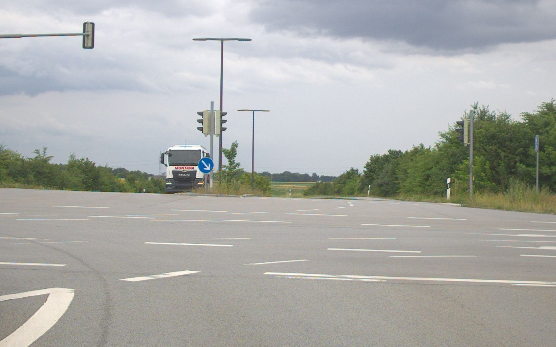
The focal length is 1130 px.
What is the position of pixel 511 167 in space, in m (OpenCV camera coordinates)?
(9.83, -0.27, 47.39)

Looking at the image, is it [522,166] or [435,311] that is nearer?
[435,311]

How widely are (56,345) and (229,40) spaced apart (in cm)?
4049

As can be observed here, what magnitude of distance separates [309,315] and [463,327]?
149cm

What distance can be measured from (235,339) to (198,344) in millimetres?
409

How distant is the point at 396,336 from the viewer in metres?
9.75

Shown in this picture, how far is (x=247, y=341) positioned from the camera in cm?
928

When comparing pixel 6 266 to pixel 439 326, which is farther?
pixel 6 266

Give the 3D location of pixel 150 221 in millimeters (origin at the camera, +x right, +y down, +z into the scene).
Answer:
(-2651, 988, 23498)

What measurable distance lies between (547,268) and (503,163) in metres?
33.7

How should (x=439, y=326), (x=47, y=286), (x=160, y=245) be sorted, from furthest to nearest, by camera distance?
1. (x=160, y=245)
2. (x=47, y=286)
3. (x=439, y=326)

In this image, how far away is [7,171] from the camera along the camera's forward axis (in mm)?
53729

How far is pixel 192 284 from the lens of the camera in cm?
1297

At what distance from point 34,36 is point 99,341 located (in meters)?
36.5

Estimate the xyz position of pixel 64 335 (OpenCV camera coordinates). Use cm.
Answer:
(-175, 132, 926)

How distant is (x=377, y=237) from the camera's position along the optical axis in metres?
20.4

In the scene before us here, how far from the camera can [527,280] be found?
14358 mm

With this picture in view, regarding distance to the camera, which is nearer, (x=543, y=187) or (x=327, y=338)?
(x=327, y=338)

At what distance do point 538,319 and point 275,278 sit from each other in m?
3.81

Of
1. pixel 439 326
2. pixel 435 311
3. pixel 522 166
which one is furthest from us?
pixel 522 166

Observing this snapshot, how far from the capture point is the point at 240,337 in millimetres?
9436

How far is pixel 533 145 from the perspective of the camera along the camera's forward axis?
48.2 metres

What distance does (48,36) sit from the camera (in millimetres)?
44197
